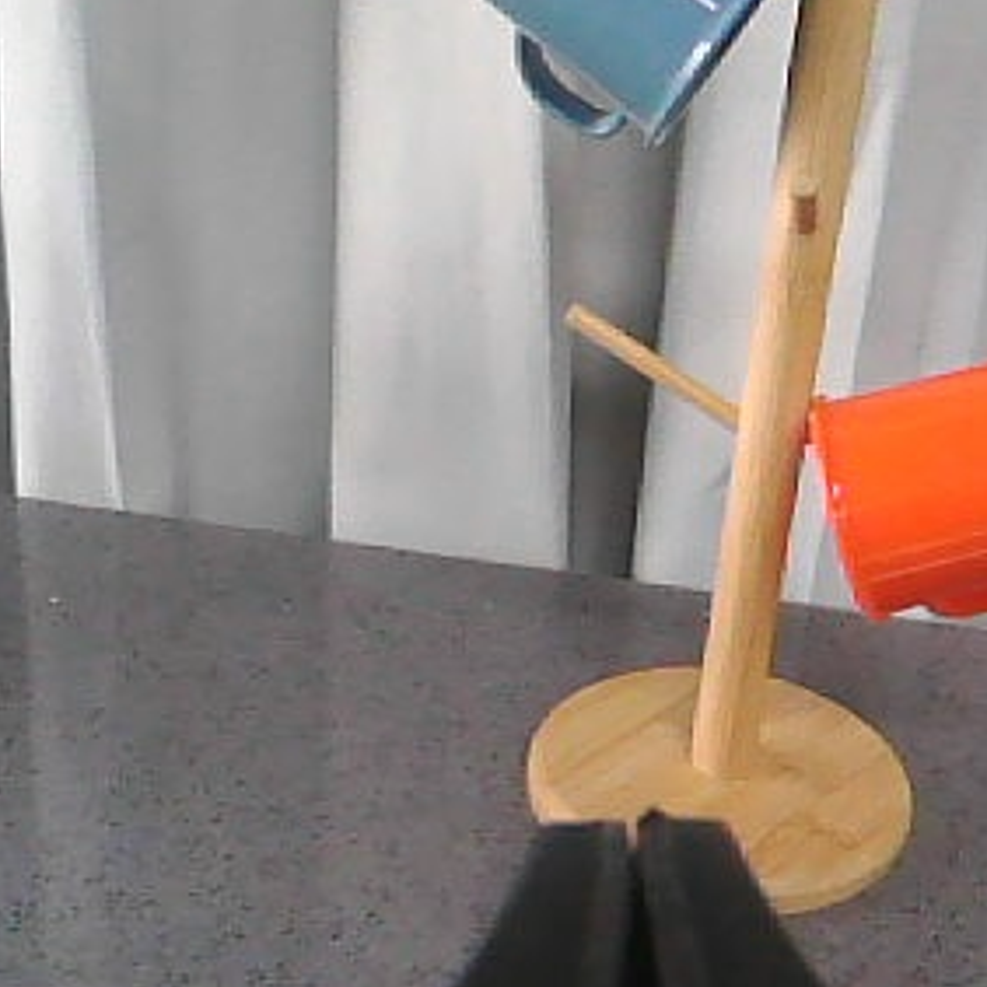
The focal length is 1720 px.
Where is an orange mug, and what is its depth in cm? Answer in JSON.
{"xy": [943, 467], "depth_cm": 50.1}
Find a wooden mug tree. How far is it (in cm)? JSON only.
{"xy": [726, 743], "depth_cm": 57.3}
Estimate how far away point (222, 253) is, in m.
0.699
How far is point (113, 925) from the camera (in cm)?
50.3
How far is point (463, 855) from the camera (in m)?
0.547
